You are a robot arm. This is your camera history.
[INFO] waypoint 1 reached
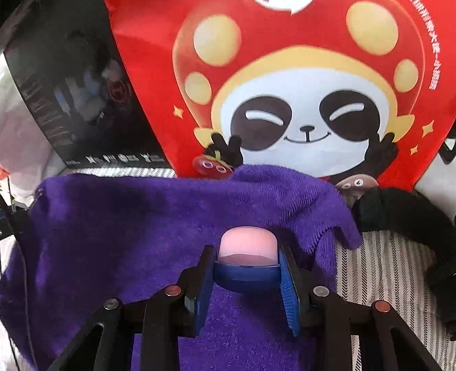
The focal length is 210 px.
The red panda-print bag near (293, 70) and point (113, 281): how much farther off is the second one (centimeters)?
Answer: 4.9
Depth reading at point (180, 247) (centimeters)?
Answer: 15.1
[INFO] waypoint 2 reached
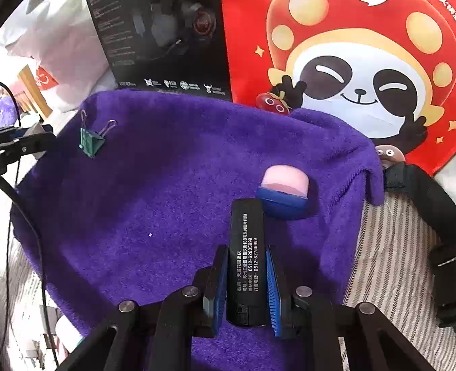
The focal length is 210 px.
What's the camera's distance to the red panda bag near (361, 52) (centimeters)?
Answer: 9.7
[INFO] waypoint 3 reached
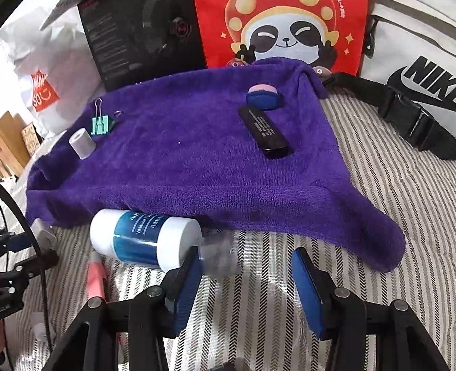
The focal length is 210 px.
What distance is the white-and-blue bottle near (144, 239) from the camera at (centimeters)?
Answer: 10.9
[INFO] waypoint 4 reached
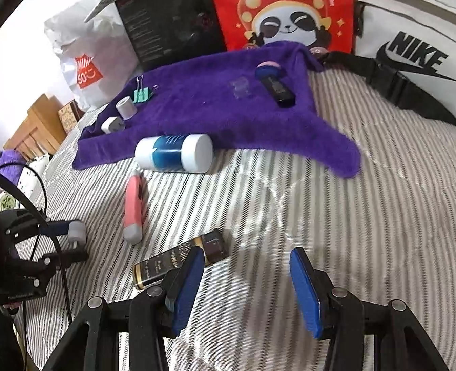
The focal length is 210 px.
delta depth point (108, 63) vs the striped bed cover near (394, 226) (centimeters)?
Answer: 23.1
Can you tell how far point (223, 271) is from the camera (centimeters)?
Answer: 13.7
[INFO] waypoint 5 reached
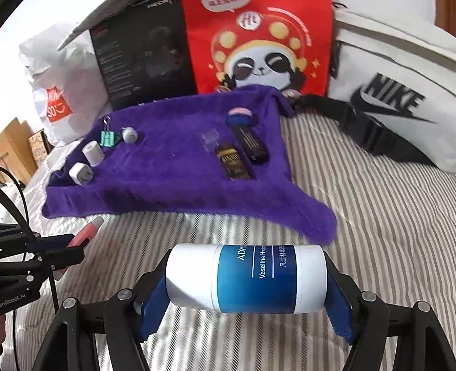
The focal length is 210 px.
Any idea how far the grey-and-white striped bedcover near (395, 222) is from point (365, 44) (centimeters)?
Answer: 25.7
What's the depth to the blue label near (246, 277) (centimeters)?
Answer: 8.4
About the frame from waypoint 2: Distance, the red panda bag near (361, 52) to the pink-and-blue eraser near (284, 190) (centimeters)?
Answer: 11.3
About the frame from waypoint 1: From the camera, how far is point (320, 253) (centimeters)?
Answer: 10.4
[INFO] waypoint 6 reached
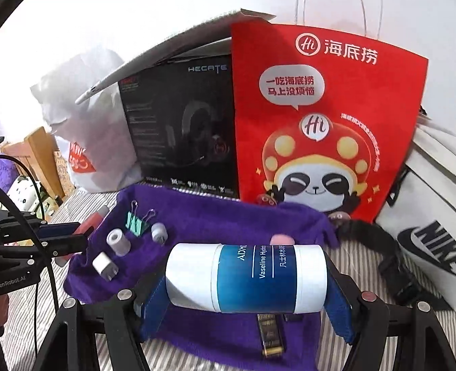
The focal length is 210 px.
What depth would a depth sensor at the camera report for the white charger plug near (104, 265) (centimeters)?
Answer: 24.1
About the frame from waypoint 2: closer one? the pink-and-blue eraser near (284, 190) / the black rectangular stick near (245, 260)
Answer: black rectangular stick
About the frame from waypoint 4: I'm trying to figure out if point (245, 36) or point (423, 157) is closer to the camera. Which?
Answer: point (423, 157)
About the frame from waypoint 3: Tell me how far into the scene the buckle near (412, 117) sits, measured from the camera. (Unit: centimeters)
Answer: 15.2
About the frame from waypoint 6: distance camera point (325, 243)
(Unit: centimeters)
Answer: 27.0
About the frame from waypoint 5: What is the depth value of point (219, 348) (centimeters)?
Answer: 11.4
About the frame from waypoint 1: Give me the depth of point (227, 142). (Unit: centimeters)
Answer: 13.8
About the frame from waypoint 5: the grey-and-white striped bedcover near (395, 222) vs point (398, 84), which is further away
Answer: point (398, 84)
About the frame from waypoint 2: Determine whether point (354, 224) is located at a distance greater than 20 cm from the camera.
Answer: no
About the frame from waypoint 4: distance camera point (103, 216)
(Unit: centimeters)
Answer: 20.4
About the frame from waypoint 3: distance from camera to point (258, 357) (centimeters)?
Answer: 8.6
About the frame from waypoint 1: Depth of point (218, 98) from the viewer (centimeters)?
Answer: 11.6
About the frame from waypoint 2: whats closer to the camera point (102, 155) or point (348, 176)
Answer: point (348, 176)
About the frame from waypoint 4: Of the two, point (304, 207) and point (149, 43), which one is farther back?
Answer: point (149, 43)
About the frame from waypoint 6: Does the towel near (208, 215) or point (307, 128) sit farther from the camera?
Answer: towel near (208, 215)
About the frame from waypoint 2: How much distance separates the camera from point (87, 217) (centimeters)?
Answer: 16.6
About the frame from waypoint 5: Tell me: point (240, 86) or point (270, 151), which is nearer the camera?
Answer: point (270, 151)
